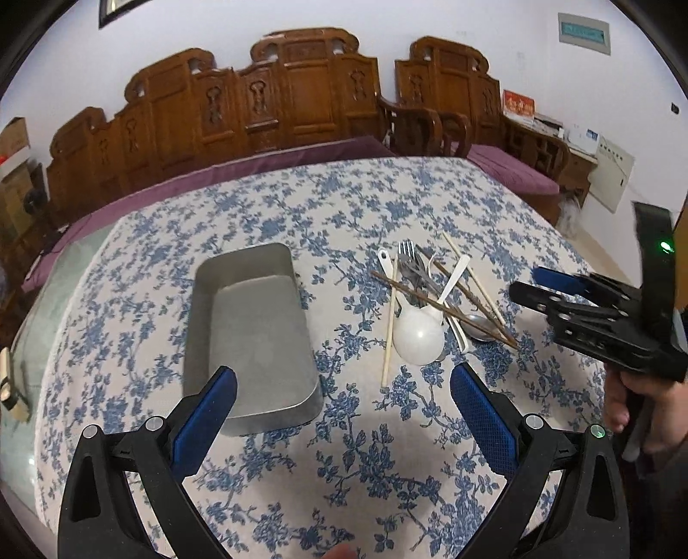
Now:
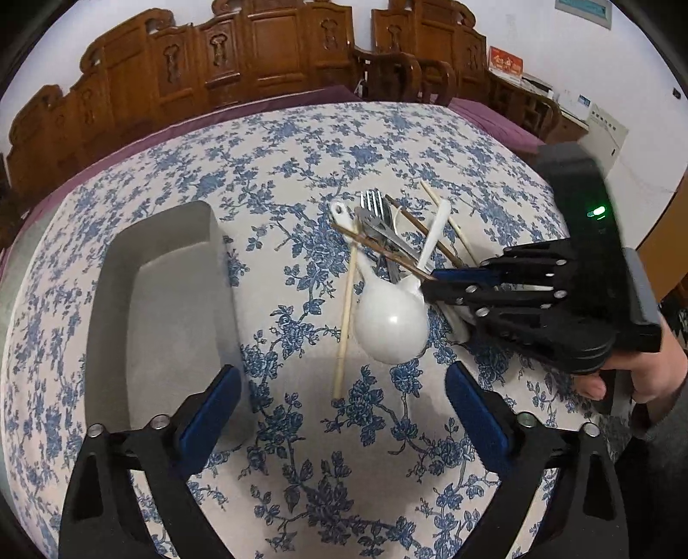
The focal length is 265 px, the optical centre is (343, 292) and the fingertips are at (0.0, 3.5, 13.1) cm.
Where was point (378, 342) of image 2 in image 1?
[409, 349]
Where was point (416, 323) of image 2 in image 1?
[436, 338]
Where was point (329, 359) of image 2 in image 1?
[378, 360]
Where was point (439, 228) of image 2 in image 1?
[459, 273]
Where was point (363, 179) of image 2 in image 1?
[398, 231]
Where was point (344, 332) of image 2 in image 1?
[388, 343]
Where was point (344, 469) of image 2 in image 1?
[388, 437]
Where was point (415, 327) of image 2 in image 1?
[435, 340]
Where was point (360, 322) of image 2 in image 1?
[398, 336]
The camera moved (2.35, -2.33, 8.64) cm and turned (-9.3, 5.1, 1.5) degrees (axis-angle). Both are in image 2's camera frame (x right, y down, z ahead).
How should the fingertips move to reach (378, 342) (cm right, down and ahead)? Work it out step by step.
Match in image 1: (409, 349)
Lens distortion: small
Without the rotation = (409, 349) rotated by (9.3, -5.1, -1.5) degrees = (384, 303)
Disparity in y = 303 - 342 = -39 px
Pixels from centre = 303 - 292 = 11 px
Depth = (focal length * move down - pixels from centre * move ahead) / disparity = (265 * (-2.33) - 11 * 8.64) / (-39) = (-617.45 - 95.04) / (-39) = -712.49 / (-39) = 18.3 cm
Right of the camera = (x - centre x) * depth / focal length = (378 - 343) * 18.3 / 265 = 2.4 cm
Down from the camera = (y - centre y) * depth / focal length = (342 - 292) * 18.3 / 265 = 3.5 cm
From the fingertips = (right, down, depth) - fingertips = (2.4, 3.5, 18.3) - (0.0, 3.5, 13.1) = (2.4, 0.0, 5.2) cm
Between the fingers? no
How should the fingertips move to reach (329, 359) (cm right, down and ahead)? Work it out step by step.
Match in image 1: (378, 360)
Lens distortion: small
Without the rotation = (378, 360) rotated by (9.3, -5.1, -1.5) degrees = (355, 315)
Disparity in y = 315 - 359 = -44 px
Pixels from centre = 315 - 292 = 23 px
Depth = (focal length * move down - pixels from centre * move ahead) / disparity = (265 * (-2.33) - 23 * 8.64) / (-44) = (-617.45 - 198.72) / (-44) = -816.17 / (-44) = 18.5 cm
Right of the camera = (x - centre x) * depth / focal length = (329 - 343) * 18.5 / 265 = -1.0 cm
Down from the camera = (y - centre y) * depth / focal length = (359 - 292) * 18.5 / 265 = 4.7 cm
From the fingertips = (right, down, depth) - fingertips = (-1.0, 4.7, 18.5) - (0.0, 3.5, 13.1) = (-1.0, 1.2, 5.4) cm
Between the fingers? no
